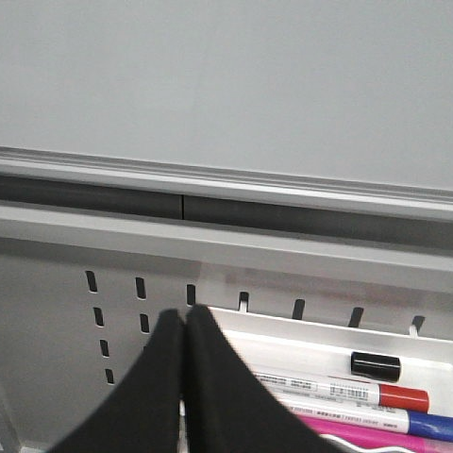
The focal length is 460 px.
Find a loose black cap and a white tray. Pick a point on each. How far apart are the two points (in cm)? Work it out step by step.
Loose black cap: at (374, 365), depth ≈ 32.6 cm
White tray: at (449, 363), depth ≈ 32.3 cm
Gap across the image ≈ 5.1 cm
Depth gap = 32.6 − 32.3 = 0.3 cm
Total distance = √(gap across the image² + depth gap²) = √(5.1² + 0.3²) = 5.1 cm
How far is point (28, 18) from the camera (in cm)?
23.9
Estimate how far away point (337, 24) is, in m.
0.213
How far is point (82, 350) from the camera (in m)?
0.423
